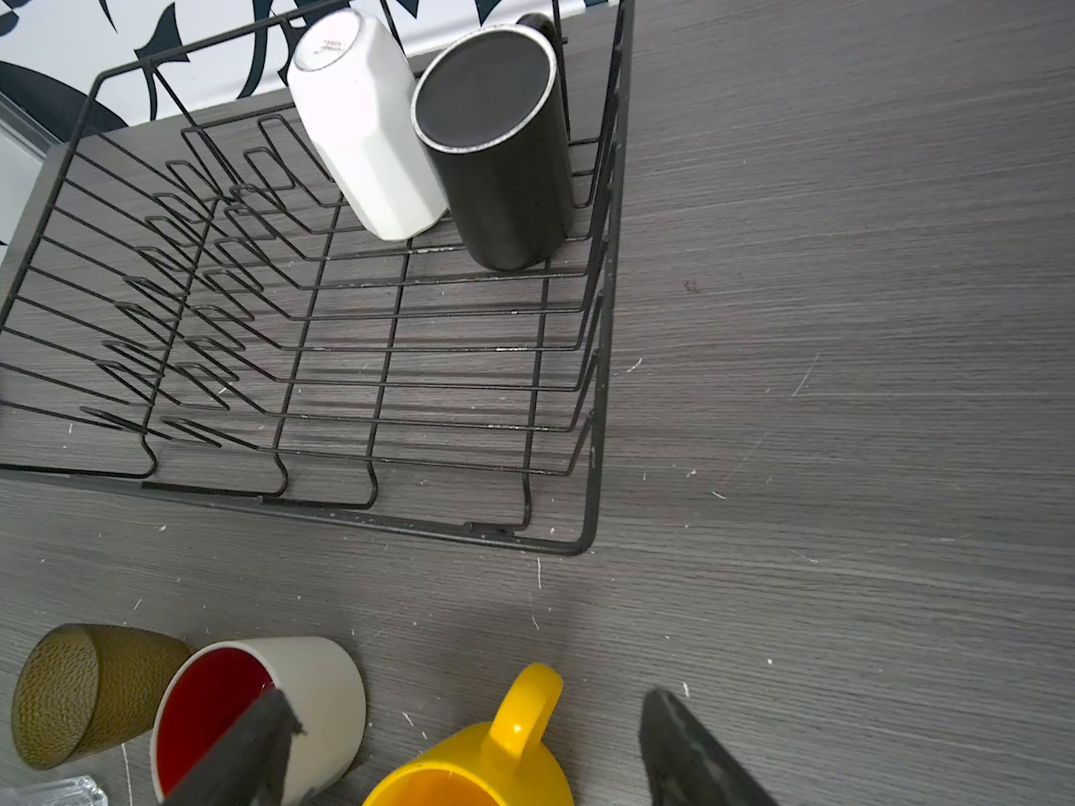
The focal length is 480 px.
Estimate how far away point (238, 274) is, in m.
0.46
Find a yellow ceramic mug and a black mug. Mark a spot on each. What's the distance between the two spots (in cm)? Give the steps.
Yellow ceramic mug: at (491, 790), depth ≈ 17.9 cm
Black mug: at (486, 97), depth ≈ 25.5 cm
Difference across the image ≈ 29.0 cm
Depth difference = 25.5 - 17.9 = 7.6 cm
Straight-line distance = √(difference across the image² + depth difference²) = √(29.0² + 7.6²) = 30.0 cm
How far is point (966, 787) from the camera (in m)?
0.21
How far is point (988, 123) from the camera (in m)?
0.28
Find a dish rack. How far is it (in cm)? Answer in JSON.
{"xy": [423, 366], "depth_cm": 36.0}
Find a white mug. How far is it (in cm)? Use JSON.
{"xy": [351, 82], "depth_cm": 28.3}
